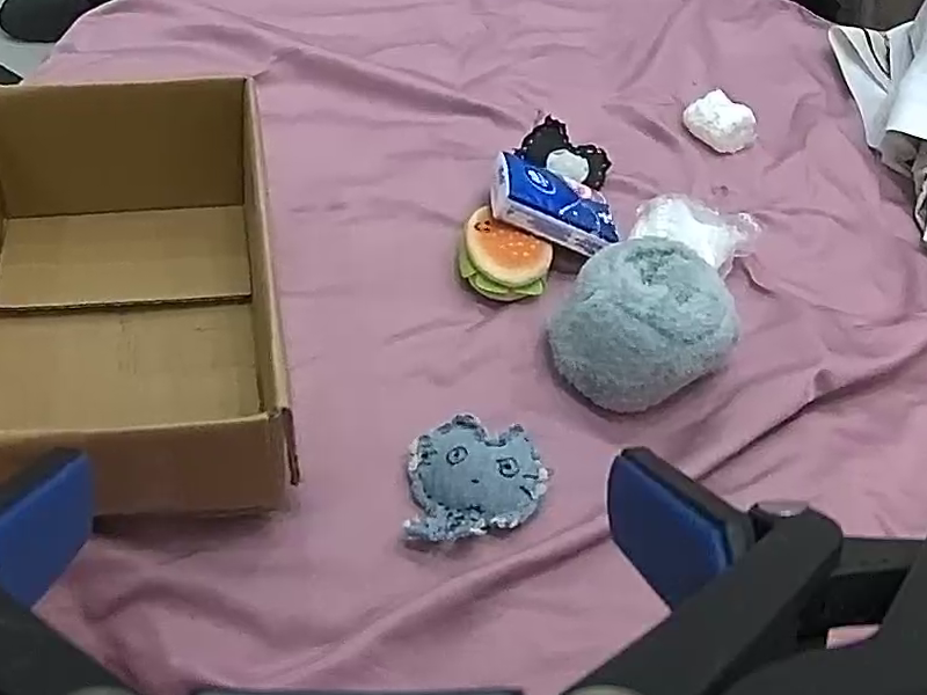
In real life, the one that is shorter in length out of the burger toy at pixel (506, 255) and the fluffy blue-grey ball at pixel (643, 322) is the burger toy.
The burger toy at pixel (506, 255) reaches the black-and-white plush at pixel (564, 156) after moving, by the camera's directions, 5 cm right, 6 cm up and 5 cm forward.
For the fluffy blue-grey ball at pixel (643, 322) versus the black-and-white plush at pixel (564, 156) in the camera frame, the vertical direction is down.
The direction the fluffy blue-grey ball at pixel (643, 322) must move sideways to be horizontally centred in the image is left.
